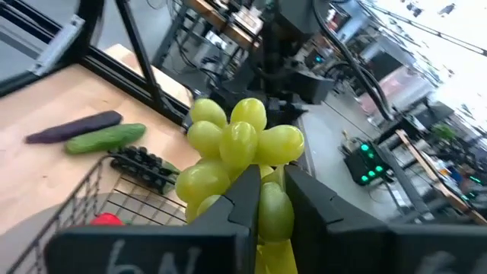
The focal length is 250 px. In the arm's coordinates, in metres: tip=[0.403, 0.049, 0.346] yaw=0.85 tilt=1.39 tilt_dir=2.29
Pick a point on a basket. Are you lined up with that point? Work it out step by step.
Basket: at (131, 201)
Going straight down, the gripper lands at: (266, 177)
Error right in the picture ≈ -0.021 m
Error up in the picture ≈ 0.224 m, ignoring height (the point only appears below the landing spot because of the viewpoint)
Picture right, in the arm's axes = (cos(yaw), sin(yaw)) = (cos(0.85), sin(0.85)) = (0.660, 0.751)
Picture up, in the arm's axes = (-sin(yaw), cos(yaw)) = (-0.751, 0.660)
Move = error right · picture right + error up · picture up = -0.021 · (0.660, 0.751) + 0.224 · (-0.751, 0.660) = (-0.182, 0.132) m
Target = tip + move = (0.403, 0.049) + (-0.182, 0.132) = (0.221, 0.181) m
Distance to move = √((-0.182)² + 0.132²) = 0.225 m
Lined up (within 0.02 m)? 0.225 ≥ 0.02, so no
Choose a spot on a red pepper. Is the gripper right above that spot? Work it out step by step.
Red pepper: at (107, 217)
Going straight down, the gripper lands at: (266, 177)
Error right in the picture ≈ -0.045 m
Error up in the picture ≈ 0.133 m, ignoring height (the point only appears below the landing spot because of the viewpoint)
Picture right, in the arm's axes = (cos(yaw), sin(yaw)) = (cos(0.85), sin(0.85)) = (0.660, 0.751)
Picture up, in the arm's axes = (-sin(yaw), cos(yaw)) = (-0.751, 0.660)
Move = error right · picture right + error up · picture up = -0.045 · (0.660, 0.751) + 0.133 · (-0.751, 0.660) = (-0.130, 0.054) m
Target = tip + move = (0.403, 0.049) + (-0.130, 0.054) = (0.273, 0.103) m
Distance to move = √((-0.130)² + 0.054²) = 0.141 m
Lined up (within 0.02 m)? 0.141 ≥ 0.02, so no
